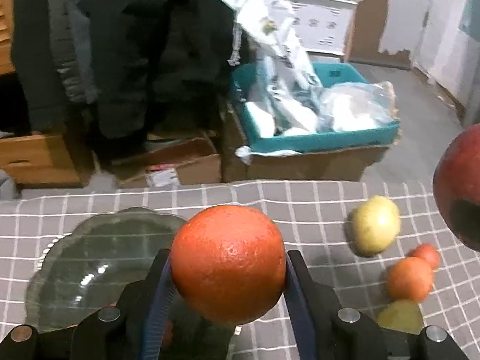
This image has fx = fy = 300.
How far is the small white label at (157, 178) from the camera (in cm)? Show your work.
Real size ≈ 8.0 cm
Opposite edges: (146, 180), (177, 176)
Apparent size = √((177 − 146)² + (180 − 176)²) = 31 px
Depth = focal length × real size / apparent size = 300 × 8.0 / 31 = 77.4 cm
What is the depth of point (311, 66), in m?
0.699
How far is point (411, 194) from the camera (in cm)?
43.0
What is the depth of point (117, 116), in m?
0.554
